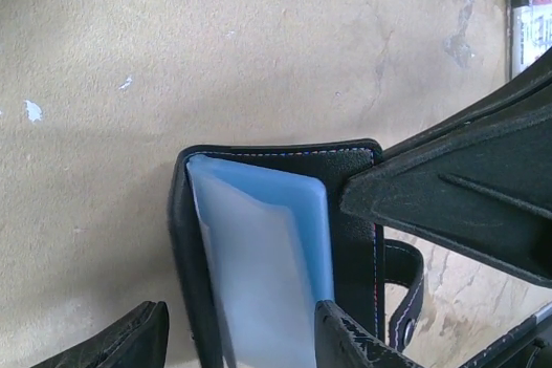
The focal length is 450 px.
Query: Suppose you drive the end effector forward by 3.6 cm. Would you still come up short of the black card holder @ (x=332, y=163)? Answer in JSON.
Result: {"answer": true}
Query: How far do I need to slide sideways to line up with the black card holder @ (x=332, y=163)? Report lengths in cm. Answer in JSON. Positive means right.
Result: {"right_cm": 3.3}
